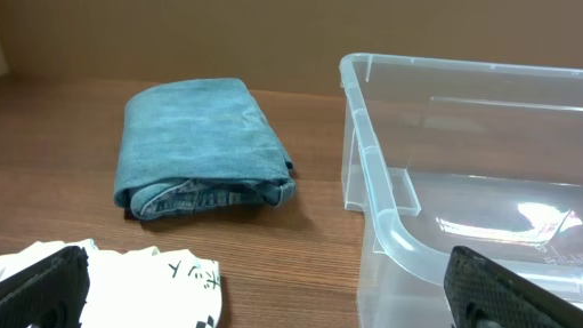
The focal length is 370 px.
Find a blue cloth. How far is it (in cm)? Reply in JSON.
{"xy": [204, 157], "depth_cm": 35.8}
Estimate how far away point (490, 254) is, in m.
0.328
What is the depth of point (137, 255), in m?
0.274
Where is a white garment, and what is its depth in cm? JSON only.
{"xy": [153, 297], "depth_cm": 24.3}
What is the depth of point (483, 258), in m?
0.082
